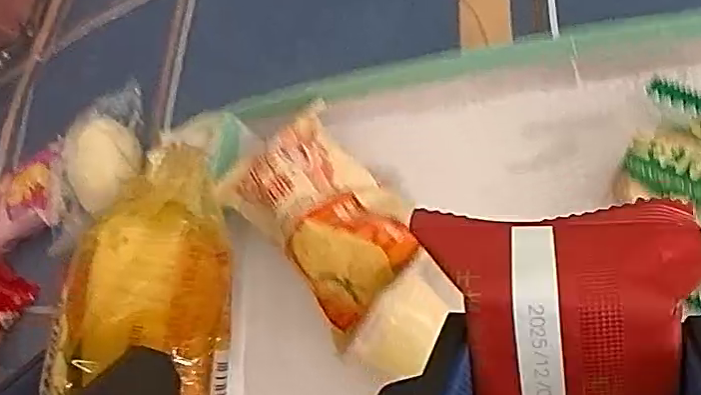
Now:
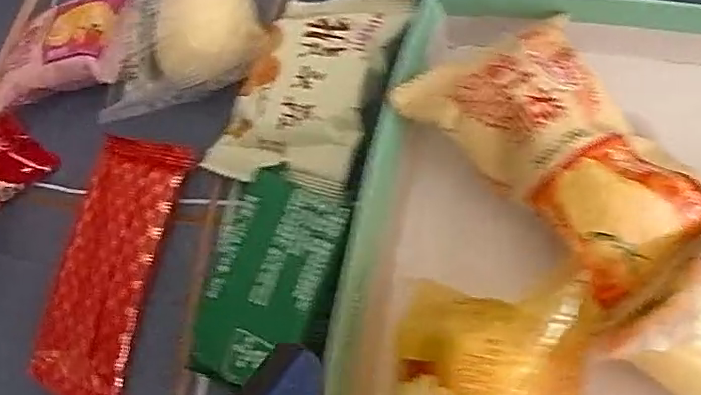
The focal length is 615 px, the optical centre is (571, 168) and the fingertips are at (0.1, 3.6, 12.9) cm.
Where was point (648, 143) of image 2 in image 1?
[382, 191]
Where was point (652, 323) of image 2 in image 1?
[358, 333]
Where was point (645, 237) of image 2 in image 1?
[356, 272]
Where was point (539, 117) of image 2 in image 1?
[277, 195]
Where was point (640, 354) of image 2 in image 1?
[359, 356]
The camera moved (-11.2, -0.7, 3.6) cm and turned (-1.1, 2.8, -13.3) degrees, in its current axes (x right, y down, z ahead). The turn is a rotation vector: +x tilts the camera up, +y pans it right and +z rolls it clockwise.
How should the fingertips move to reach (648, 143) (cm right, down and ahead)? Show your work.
Match in image 1: (382, 191)
Lens distortion: small
With the camera's turn undone = (382, 191) rotated by (1.1, -2.8, 13.3) degrees = (350, 131)
Disparity in x = 350 - 648 = -298 px
Pixels from centre = 350 - 571 = -221 px
Depth = (focal length * move right - pixels from centre * move ahead) / disparity = (615 * (-11.2) - (-221) * 3.6) / (-298) = (-6888 - (-795.6)) / (-298) = -6092.4 / (-298) = 20.4 cm
Right of the camera = (x - centre x) * depth / focal length = (648 - 571) * 20.4 / 615 = 2.6 cm
Down from the camera = (y - centre y) * depth / focal length = (143 - 168) * 20.4 / 615 = -0.8 cm
Offset = (right, down, depth) - fingertips = (2.6, -0.8, 20.4) - (0.1, 3.6, 12.9) = (2.5, -4.4, 7.5) cm
Between the fingers? no
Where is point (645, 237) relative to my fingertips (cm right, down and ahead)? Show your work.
Match in image 1: (356, 272)
Lens distortion: small
With the camera's turn undone = (356, 272) rotated by (1.1, -2.8, 13.3) degrees = (305, 205)
Disparity in x = 305 - 645 = -340 px
Pixels from centre = 305 - 571 = -266 px
Depth = (focal length * move right - pixels from centre * move ahead) / disparity = (615 * (-11.2) - (-266) * 3.6) / (-340) = (-6888 - (-957.6)) / (-340) = -5930.4 / (-340) = 17.4 cm
Right of the camera = (x - centre x) * depth / focal length = (645 - 571) * 17.4 / 615 = 2.1 cm
Down from the camera = (y - centre y) * depth / focal length = (237 - 168) * 17.4 / 615 = 2.0 cm
Offset = (right, down, depth) - fingertips = (2.1, 2.0, 17.4) - (0.1, 3.6, 12.9) = (2.0, -1.6, 4.5) cm
Between the fingers? no
